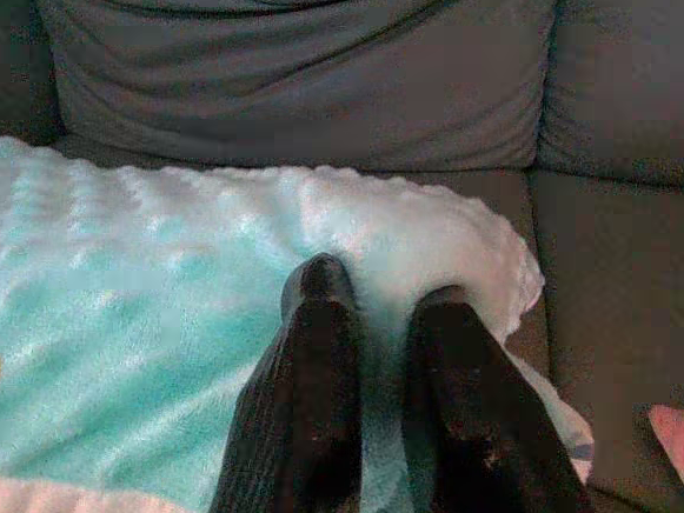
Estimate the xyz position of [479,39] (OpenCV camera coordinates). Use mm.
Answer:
(117, -184, 400)

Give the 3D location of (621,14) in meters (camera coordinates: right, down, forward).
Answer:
(0.226, -0.196, 0.384)

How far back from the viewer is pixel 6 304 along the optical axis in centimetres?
11.6

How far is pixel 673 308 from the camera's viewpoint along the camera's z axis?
33.0 cm

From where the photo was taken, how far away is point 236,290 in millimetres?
110

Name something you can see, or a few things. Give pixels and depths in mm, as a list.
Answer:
- blue pillow (108, 310): 112 mm

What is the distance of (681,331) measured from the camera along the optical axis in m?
0.317

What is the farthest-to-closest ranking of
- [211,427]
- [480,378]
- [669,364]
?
[669,364] → [211,427] → [480,378]

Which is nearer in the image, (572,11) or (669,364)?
(669,364)

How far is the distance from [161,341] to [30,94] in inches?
20.80

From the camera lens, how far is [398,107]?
0.422 m

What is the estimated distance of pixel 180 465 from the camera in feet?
0.326

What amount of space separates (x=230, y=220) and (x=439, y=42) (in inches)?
13.47

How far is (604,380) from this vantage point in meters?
0.305

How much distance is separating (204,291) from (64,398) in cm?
4.1

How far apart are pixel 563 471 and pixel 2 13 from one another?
0.616 metres

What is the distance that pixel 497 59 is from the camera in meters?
0.409

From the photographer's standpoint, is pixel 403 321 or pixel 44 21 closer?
pixel 403 321
